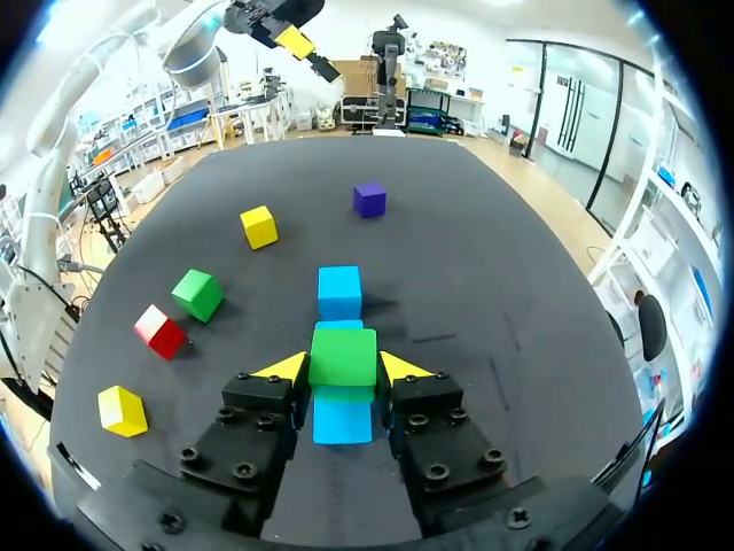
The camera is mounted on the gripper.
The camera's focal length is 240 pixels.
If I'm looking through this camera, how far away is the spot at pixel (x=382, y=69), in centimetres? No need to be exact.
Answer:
171
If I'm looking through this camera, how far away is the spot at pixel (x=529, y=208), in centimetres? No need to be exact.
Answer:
32
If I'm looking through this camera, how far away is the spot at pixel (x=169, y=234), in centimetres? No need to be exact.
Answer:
27
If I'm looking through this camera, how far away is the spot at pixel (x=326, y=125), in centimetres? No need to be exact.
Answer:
319
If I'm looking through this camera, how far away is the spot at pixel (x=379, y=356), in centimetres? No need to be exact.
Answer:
10
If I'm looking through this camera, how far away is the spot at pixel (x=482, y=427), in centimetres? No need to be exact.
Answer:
12
